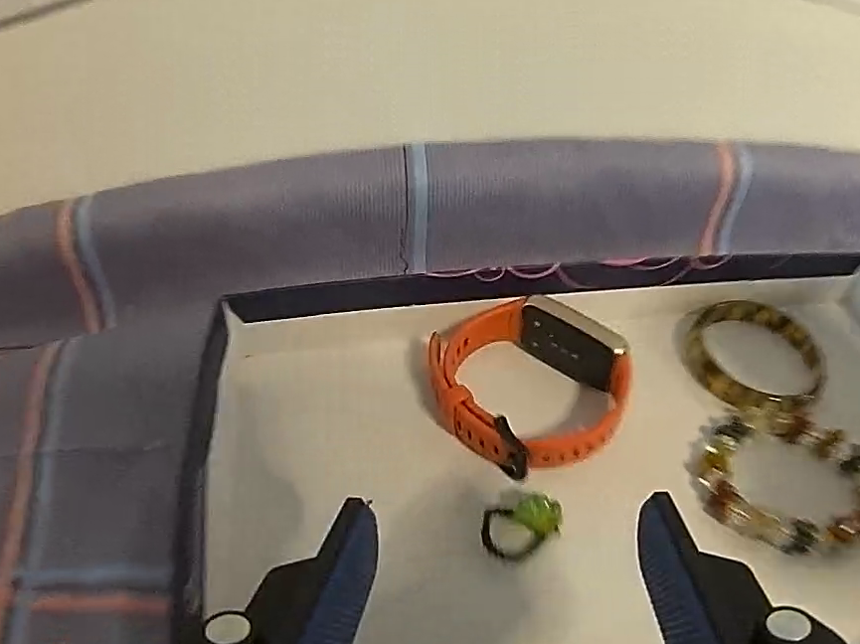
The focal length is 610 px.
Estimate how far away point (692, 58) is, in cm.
27.6
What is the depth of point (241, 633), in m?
0.07
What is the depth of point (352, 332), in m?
0.22
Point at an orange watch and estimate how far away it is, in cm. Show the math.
Location: (580, 348)
Endpoints: (440, 415), (629, 353)
Span in the image = √((629 − 440)² + (415 − 353)²) = 199 px
Actual span ≈ 6.8 cm
Depth = focal length × actual span / span in the image = 610 × 6.8 / 199 = 20.8 cm
